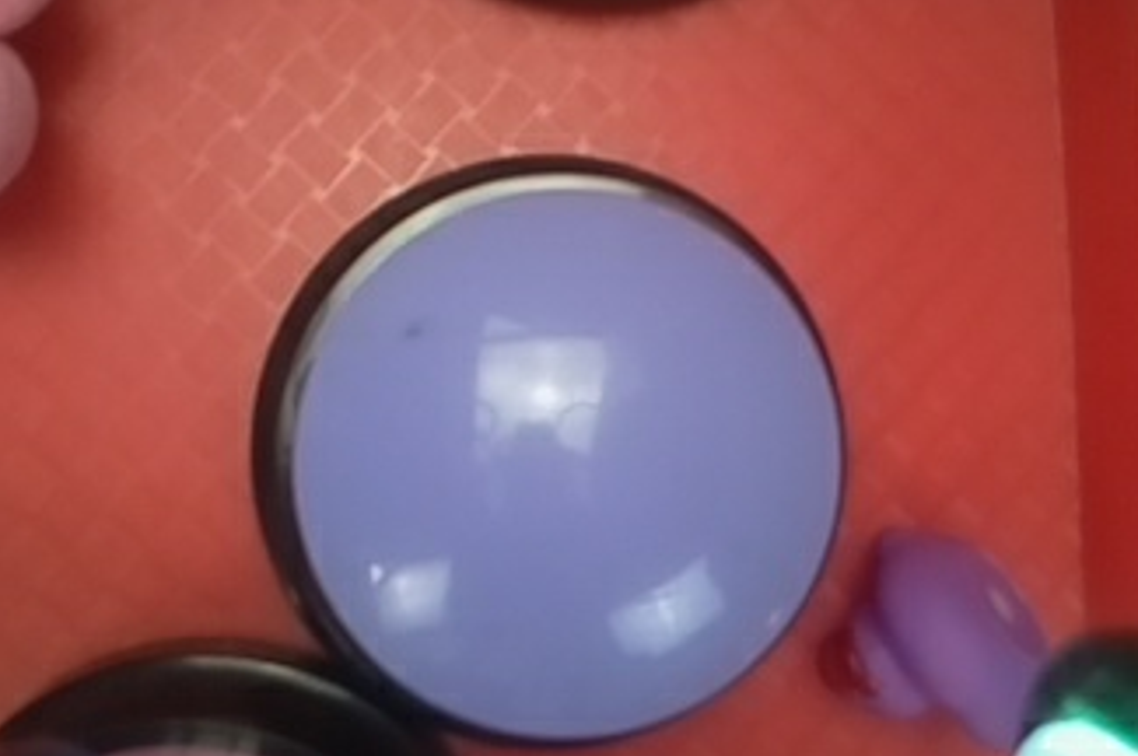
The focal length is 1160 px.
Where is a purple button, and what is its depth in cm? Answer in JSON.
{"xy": [554, 435], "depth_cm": 14.6}
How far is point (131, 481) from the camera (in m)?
0.17
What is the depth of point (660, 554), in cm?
15.0
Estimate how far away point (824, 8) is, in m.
0.19
